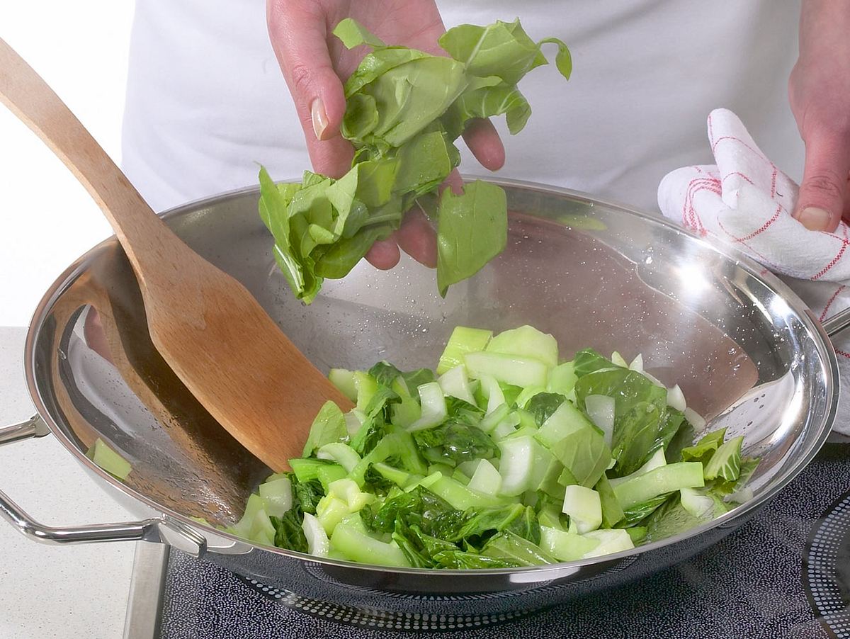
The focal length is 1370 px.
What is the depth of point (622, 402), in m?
0.621
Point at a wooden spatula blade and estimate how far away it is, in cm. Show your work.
Location: (238, 363)
Opposite edges: (146, 287), (306, 437)
Span in the image = sqrt((306 - 146)^2 + (437 - 287)^2) = 219 px
Physical span ≈ 10.0 cm
Depth = focal length * physical span / span in the image = 1370 * 10.0 / 219 = 62.6 cm
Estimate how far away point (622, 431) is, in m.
0.616
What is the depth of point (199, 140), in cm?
77.7
